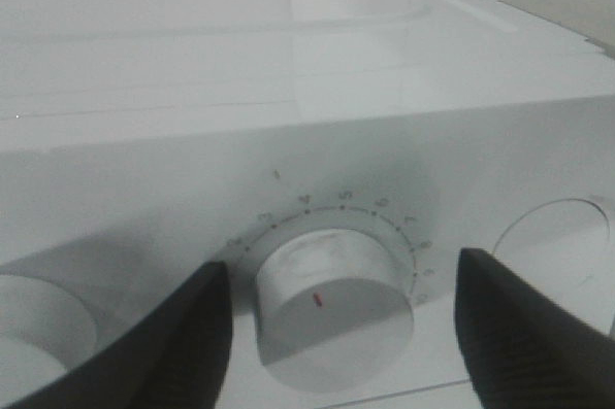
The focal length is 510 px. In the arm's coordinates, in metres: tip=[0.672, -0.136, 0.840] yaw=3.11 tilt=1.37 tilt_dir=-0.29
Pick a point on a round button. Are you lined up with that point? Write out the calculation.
Round button: at (563, 240)
Spot straight below the gripper: (331, 292)
Offset right in the image ≈ -0.005 m (measured parallel to the ground, though from here the point appears right of the landing spot)
Offset up in the image ≈ 0.008 m
Image right, in the arm's axes = (cos(yaw), sin(yaw)) = (cos(3.11), sin(3.11)) = (-1.000, 0.032)
Image up, in the arm's axes = (-sin(yaw), cos(yaw)) = (-0.032, -1.000)
Move = offset right × image right + offset up × image up = -0.005 × (-1.000, 0.032) + 0.008 × (-0.032, -1.000) = (0.005, -0.008) m
Target = tip + move = (0.672, -0.136) + (0.005, -0.008) = (0.677, -0.144) m
Length of the move = √(0.005² + (-0.008)²) = 0.009 m
Lined up (within 0.02 m)? 0.009 < 0.02, so yes
